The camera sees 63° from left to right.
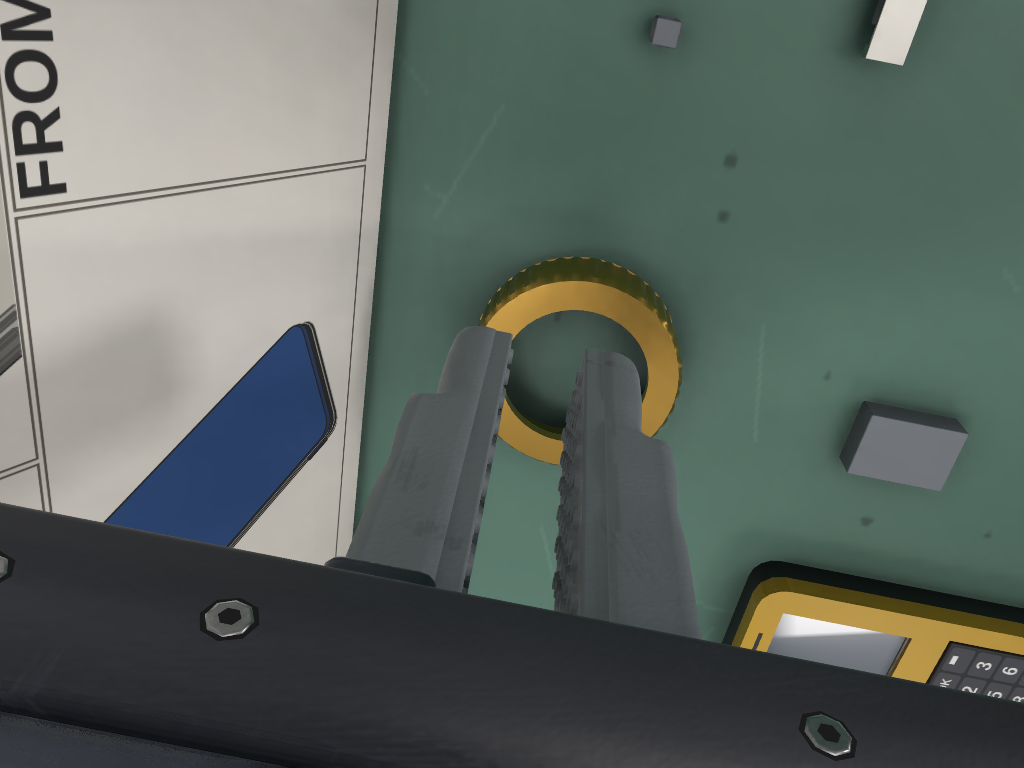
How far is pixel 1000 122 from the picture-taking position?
206mm

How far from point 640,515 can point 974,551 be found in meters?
0.20

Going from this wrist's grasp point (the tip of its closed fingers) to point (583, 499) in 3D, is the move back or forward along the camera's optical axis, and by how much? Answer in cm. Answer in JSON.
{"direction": "back", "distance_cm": 4.8}

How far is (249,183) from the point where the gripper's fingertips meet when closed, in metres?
0.08

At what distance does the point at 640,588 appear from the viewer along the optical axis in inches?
3.95

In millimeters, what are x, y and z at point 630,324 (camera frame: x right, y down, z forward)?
(31, -16, 220)

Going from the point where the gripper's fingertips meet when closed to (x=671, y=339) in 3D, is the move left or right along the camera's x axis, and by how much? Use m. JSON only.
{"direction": "right", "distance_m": 0.036}

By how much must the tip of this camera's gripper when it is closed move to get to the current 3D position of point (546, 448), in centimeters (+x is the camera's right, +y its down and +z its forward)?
(0.4, 1.8, 7.5)

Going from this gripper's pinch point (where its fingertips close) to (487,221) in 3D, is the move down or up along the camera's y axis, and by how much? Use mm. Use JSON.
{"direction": "up", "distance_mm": 44}

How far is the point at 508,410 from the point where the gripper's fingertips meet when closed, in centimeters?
7.1

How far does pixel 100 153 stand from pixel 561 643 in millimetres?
129

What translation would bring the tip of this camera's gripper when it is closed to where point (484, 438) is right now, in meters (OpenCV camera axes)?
(-0.009, 0.008, -0.039)

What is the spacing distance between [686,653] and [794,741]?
0.037 ft

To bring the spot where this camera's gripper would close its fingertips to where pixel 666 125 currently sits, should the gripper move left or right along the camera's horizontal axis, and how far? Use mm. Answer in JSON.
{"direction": "right", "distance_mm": 34}

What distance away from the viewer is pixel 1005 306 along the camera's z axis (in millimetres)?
227

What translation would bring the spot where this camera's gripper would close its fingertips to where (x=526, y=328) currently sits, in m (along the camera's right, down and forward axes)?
(-0.001, -0.016, 0.077)

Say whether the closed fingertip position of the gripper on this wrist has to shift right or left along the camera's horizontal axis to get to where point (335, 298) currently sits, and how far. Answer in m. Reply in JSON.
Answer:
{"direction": "left", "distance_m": 0.052}

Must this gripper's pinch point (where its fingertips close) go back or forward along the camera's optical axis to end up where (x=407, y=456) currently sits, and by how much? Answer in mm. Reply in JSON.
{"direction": "back", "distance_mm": 47}

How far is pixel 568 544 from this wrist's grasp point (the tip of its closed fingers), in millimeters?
52

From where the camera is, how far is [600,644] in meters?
0.07
